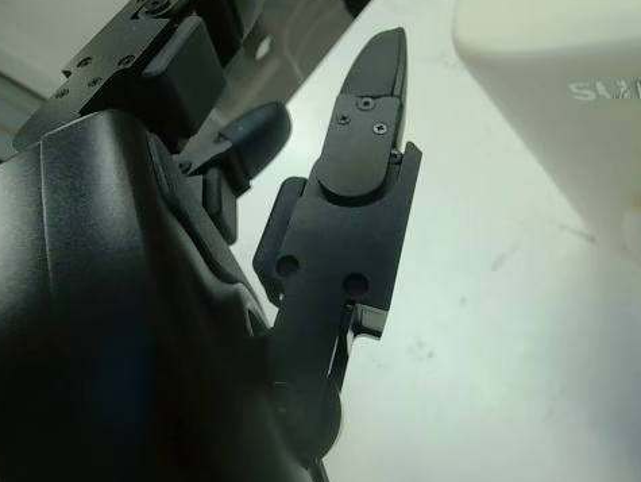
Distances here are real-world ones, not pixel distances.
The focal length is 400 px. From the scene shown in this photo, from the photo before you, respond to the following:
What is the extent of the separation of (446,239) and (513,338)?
68 mm

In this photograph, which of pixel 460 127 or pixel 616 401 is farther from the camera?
pixel 460 127

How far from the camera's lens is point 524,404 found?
200 mm

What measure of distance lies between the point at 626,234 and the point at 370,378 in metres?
0.15

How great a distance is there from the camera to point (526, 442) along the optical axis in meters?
0.19

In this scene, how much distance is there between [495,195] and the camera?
0.813ft

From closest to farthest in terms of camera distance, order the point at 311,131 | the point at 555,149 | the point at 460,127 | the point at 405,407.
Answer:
the point at 555,149, the point at 405,407, the point at 460,127, the point at 311,131

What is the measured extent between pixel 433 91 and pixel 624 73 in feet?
0.78

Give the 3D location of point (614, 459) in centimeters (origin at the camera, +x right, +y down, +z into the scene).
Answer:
(11.5, 8.6, 17.3)

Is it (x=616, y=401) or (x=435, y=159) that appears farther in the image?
(x=435, y=159)

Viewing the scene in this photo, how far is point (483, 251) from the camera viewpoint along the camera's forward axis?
240mm

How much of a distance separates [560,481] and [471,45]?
17.7 cm

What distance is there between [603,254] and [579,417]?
0.243ft

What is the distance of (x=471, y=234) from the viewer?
0.25 m

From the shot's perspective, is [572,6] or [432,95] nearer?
[572,6]

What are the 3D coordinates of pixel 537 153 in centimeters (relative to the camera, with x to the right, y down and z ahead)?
(7.3, -3.0, 14.2)

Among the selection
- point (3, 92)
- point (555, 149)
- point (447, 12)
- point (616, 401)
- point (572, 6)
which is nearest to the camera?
point (572, 6)

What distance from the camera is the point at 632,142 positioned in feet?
0.37

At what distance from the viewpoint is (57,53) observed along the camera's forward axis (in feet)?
8.73

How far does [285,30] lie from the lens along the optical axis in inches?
79.28

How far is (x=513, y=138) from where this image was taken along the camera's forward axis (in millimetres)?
255

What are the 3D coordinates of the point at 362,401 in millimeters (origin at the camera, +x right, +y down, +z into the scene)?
(24, 96, 251)

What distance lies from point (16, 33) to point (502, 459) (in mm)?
3581
